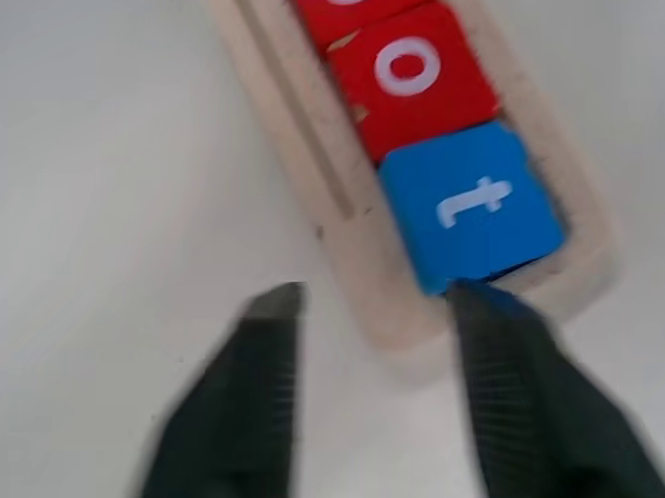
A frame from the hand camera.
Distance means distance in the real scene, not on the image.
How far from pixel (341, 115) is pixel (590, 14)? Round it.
0.07 m.

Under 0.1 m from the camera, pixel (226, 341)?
Yep.

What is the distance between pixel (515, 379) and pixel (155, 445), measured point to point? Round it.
0.05 m.

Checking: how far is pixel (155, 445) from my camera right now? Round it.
0.07 m.

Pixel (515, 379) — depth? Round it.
0.07 m.

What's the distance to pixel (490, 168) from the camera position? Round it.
0.11 m.

